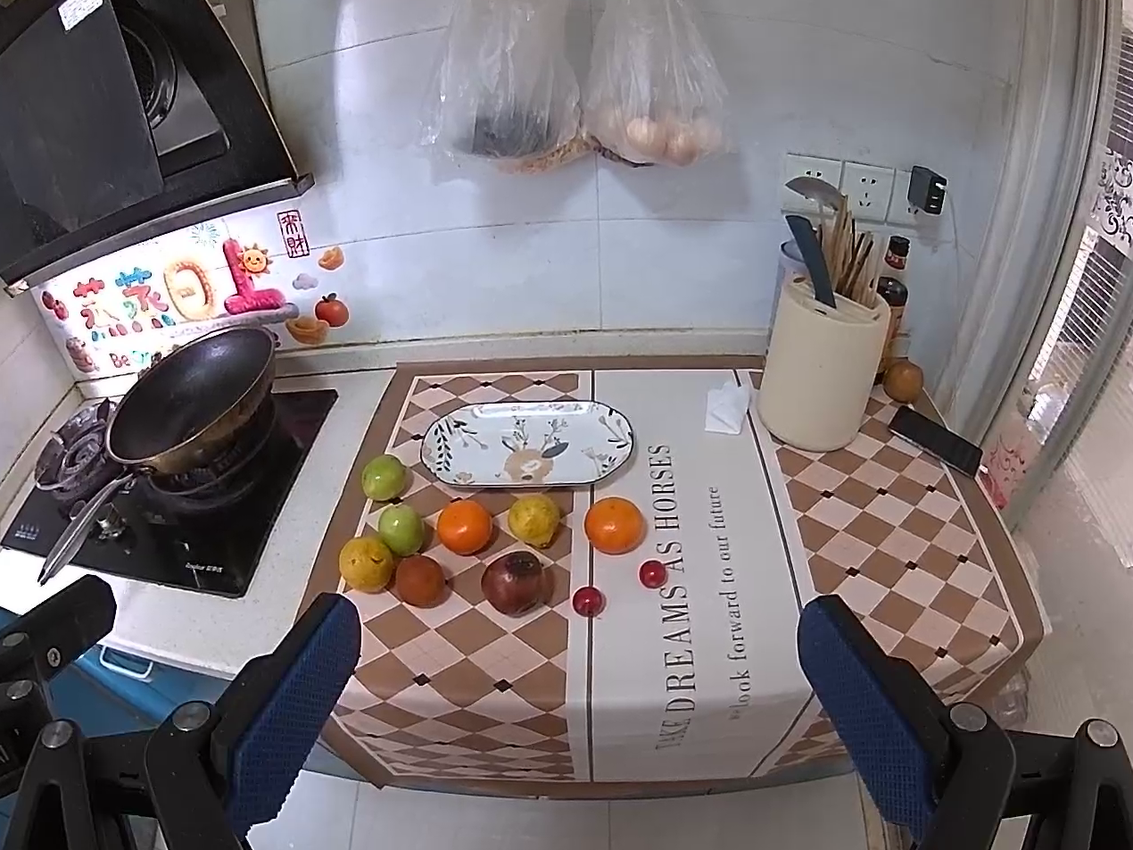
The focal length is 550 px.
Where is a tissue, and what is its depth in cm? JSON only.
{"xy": [726, 409], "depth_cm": 75.7}
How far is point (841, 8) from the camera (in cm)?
49.1
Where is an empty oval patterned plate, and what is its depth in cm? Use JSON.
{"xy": [527, 445], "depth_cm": 73.8}
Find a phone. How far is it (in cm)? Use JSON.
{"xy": [933, 440], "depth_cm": 70.2}
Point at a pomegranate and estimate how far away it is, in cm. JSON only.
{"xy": [516, 581], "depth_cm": 52.4}
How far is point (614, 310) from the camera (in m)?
0.845
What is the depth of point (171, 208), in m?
0.595
